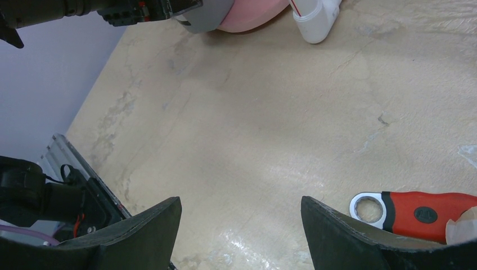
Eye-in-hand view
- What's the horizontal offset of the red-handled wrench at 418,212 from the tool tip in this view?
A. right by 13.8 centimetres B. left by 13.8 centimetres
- A
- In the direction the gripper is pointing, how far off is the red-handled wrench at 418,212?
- 1.4 centimetres.
